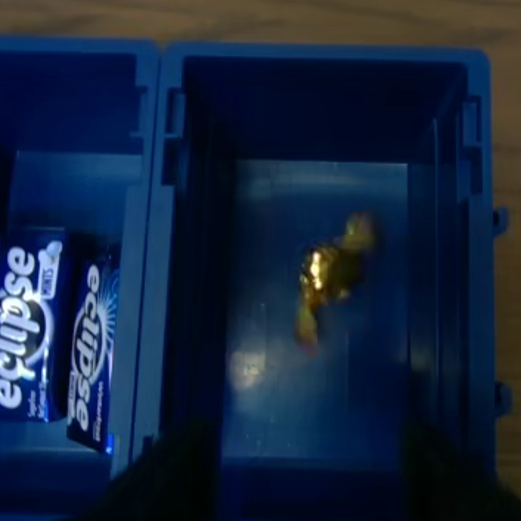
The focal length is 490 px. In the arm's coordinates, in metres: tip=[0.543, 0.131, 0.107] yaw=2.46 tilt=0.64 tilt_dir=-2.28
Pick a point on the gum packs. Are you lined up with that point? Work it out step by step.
Gum packs: at (37, 346)
Going straight down, the gripper lands at: (312, 374)
Gap right in the picture ≈ -0.107 m
Gap up in the picture ≈ 0.010 m
Picture right, in the arm's axes = (cos(yaw), sin(yaw)) = (cos(2.46), sin(2.46)) = (-0.777, 0.630)
Picture up, in the arm's axes = (-sin(yaw), cos(yaw)) = (-0.630, -0.777)
Move = gap right × picture right + gap up × picture up = -0.107 × (-0.777, 0.630) + 0.010 × (-0.630, -0.777) = (0.077, -0.075) m
Target = tip + move = (0.543, 0.131) + (0.077, -0.075) = (0.620, 0.056) m
Distance to move = √(0.077² + (-0.075)²) = 0.107 m
Lined up (within 0.02 m)? 0.107 ≥ 0.02, so no
